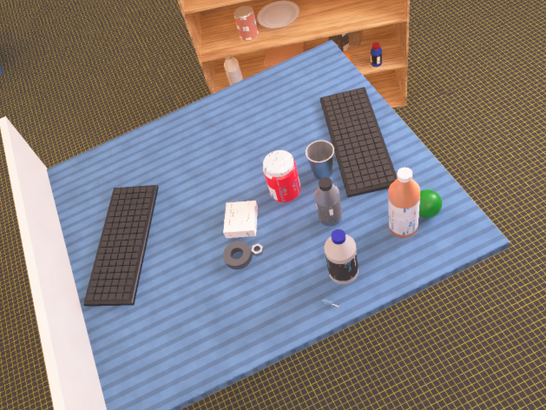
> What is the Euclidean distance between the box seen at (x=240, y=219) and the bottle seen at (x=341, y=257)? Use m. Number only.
0.32
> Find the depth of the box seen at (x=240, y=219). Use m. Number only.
1.39
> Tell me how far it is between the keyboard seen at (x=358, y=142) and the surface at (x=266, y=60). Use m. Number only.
0.97
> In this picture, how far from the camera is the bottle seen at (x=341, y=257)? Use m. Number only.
1.18
